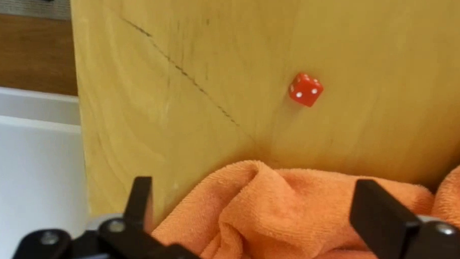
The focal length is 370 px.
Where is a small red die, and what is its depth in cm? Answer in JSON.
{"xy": [305, 90], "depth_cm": 23.9}
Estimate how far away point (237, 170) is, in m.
0.27
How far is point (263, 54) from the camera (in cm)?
24.3
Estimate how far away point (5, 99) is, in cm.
112.1
